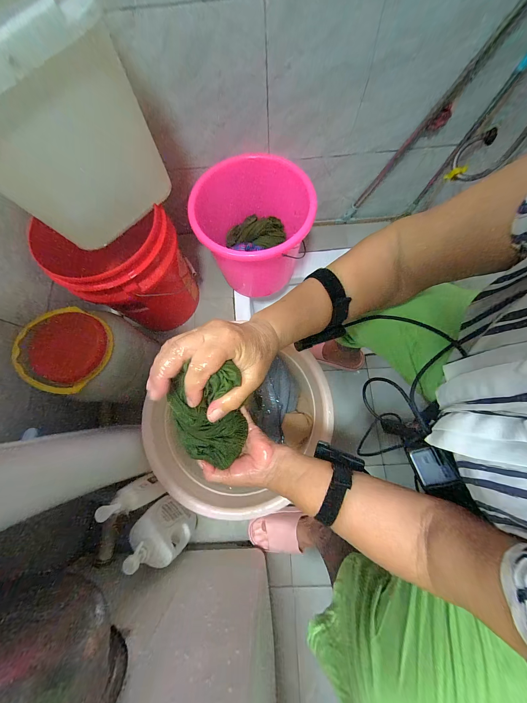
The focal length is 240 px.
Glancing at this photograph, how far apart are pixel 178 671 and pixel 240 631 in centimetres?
10.7

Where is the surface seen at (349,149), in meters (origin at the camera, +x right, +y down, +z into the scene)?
(0.250, -0.584, 0.693)

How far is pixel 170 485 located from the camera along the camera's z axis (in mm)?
580

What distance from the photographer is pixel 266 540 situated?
0.672 meters

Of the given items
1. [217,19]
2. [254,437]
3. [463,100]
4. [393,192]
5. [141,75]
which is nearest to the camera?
[254,437]

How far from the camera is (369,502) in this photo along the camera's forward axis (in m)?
0.284

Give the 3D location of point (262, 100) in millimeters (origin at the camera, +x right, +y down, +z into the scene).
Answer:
(-3, -607, 580)

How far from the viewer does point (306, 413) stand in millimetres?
675

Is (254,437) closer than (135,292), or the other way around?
(254,437)

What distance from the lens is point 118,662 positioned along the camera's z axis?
13.42 inches

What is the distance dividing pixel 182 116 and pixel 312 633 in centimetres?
108.0

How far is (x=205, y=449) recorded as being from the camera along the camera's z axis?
0.334 metres

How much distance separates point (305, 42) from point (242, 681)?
44.85 inches

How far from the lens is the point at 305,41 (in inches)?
19.95

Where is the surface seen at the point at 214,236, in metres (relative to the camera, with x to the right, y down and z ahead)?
(-0.175, -0.414, 0.863)

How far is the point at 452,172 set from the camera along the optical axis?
2.160ft

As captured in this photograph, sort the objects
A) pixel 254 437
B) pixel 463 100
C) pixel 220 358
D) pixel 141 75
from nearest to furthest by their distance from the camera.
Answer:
pixel 220 358 < pixel 254 437 < pixel 141 75 < pixel 463 100

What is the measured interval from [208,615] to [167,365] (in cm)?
51.4

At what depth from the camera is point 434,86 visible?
23.05 inches

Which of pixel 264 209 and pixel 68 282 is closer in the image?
pixel 68 282

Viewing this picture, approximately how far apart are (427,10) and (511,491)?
0.830 metres

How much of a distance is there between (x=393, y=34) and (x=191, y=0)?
412 mm

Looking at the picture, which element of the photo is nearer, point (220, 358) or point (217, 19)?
point (220, 358)
